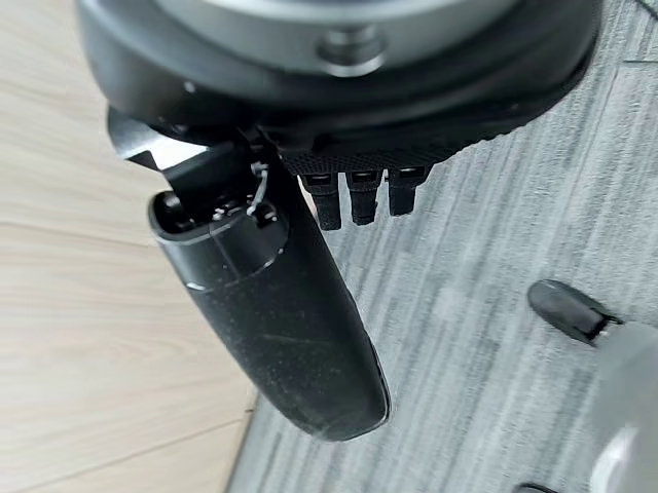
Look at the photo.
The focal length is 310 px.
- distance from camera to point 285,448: 805mm
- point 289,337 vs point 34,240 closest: point 289,337
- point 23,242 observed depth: 406mm
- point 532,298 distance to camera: 541mm
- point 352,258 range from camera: 756mm
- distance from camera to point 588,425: 477mm
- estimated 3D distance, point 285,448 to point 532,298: 678mm
